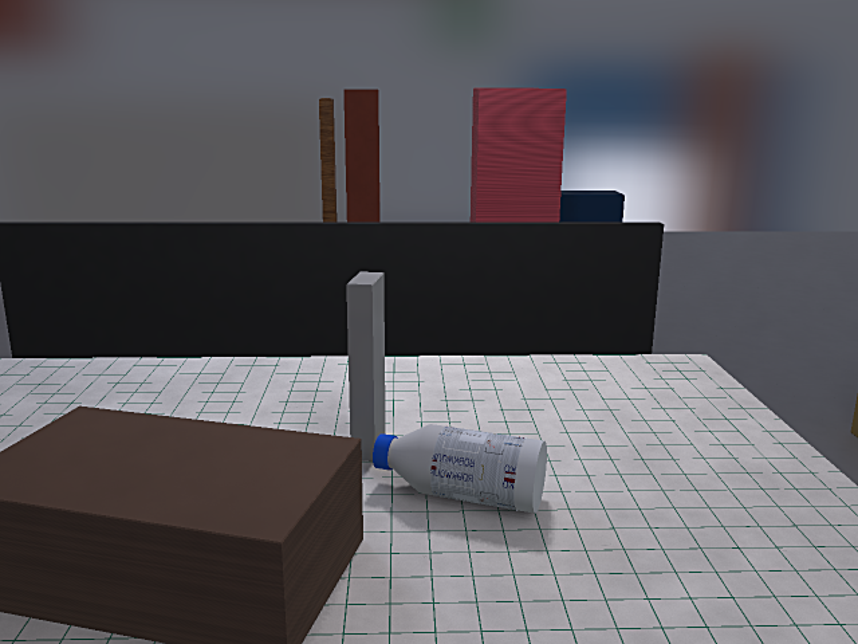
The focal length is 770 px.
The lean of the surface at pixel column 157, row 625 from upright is 0 deg.
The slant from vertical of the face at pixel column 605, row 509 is 90 deg.
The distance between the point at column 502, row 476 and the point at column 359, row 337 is 17.7 centimetres.
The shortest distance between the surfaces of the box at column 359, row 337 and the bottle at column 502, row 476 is 2.5 centimetres.
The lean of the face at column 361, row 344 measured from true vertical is 0 deg.
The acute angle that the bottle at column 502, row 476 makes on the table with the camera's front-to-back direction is 71 deg.
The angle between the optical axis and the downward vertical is 73 deg.
